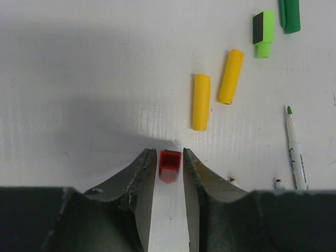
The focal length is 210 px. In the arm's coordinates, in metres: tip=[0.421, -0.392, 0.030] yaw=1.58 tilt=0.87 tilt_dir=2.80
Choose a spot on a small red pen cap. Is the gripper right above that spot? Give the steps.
Small red pen cap: pixel (170, 165)
Going straight down, the gripper lands at: (168, 153)
Error right in the picture ≈ -0.003 m
Error up in the picture ≈ -0.006 m
Picture right, in the arm's axes = (cos(yaw), sin(yaw)) = (cos(1.58), sin(1.58)) = (-0.009, 1.000)
Picture up, in the arm's axes = (-sin(yaw), cos(yaw)) = (-1.000, -0.009)
Move = error right × picture right + error up × picture up = -0.003 × (-0.009, 1.000) + (-0.006) × (-1.000, -0.009) = (0.006, -0.003) m
Target = tip + move = (0.421, -0.392) + (0.006, -0.003) = (0.427, -0.395) m
Length of the move = √(0.006² + (-0.003)²) = 0.007 m
Lined up (within 0.02 m)? 0.007 < 0.02, so yes
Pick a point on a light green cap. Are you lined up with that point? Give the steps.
Light green cap: pixel (263, 32)
Going straight down, the gripper lands at: (168, 153)
Error right in the picture ≈ 0.077 m
Error up in the picture ≈ 0.092 m
Picture right, in the arm's axes = (cos(yaw), sin(yaw)) = (cos(1.58), sin(1.58)) = (-0.009, 1.000)
Picture up, in the arm's axes = (-sin(yaw), cos(yaw)) = (-1.000, -0.009)
Move = error right × picture right + error up × picture up = 0.077 × (-0.009, 1.000) + 0.092 × (-1.000, -0.009) = (-0.093, 0.076) m
Target = tip + move = (0.421, -0.392) + (-0.093, 0.076) = (0.328, -0.316) m
Length of the move = √((-0.093)² + 0.076²) = 0.120 m
Lined up (within 0.02 m)? 0.120 ≥ 0.02, so no
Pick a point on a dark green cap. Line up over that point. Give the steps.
Dark green cap: pixel (289, 16)
Going straight down, the gripper lands at: (168, 153)
Error right in the picture ≈ 0.106 m
Error up in the picture ≈ 0.112 m
Picture right, in the arm's axes = (cos(yaw), sin(yaw)) = (cos(1.58), sin(1.58)) = (-0.009, 1.000)
Picture up, in the arm's axes = (-sin(yaw), cos(yaw)) = (-1.000, -0.009)
Move = error right × picture right + error up × picture up = 0.106 × (-0.009, 1.000) + 0.112 × (-1.000, -0.009) = (-0.113, 0.105) m
Target = tip + move = (0.421, -0.392) + (-0.113, 0.105) = (0.308, -0.287) m
Length of the move = √((-0.113)² + 0.105²) = 0.154 m
Lined up already (within 0.02 m)? 0.154 ≥ 0.02, so no
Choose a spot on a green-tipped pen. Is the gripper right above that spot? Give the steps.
Green-tipped pen: pixel (294, 149)
Going straight down, the gripper lands at: (168, 153)
Error right in the picture ≈ 0.128 m
Error up in the picture ≈ -0.005 m
Picture right, in the arm's axes = (cos(yaw), sin(yaw)) = (cos(1.58), sin(1.58)) = (-0.009, 1.000)
Picture up, in the arm's axes = (-sin(yaw), cos(yaw)) = (-1.000, -0.009)
Move = error right × picture right + error up × picture up = 0.128 × (-0.009, 1.000) + (-0.005) × (-1.000, -0.009) = (0.004, 0.128) m
Target = tip + move = (0.421, -0.392) + (0.004, 0.128) = (0.425, -0.264) m
Length of the move = √(0.004² + 0.128²) = 0.128 m
Lined up (within 0.02 m)? 0.128 ≥ 0.02, so no
